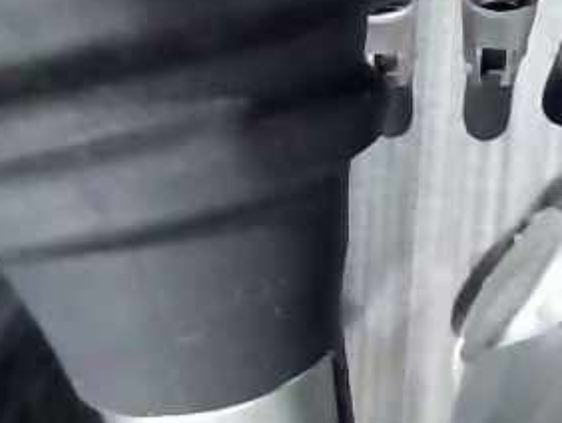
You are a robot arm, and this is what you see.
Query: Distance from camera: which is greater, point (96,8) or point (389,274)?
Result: point (389,274)
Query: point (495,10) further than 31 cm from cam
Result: no
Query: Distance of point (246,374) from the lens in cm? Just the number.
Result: 6.3
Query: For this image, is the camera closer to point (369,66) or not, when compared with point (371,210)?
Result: yes
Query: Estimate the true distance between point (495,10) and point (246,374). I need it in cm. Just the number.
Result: 11.0
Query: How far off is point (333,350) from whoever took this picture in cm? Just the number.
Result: 7.1
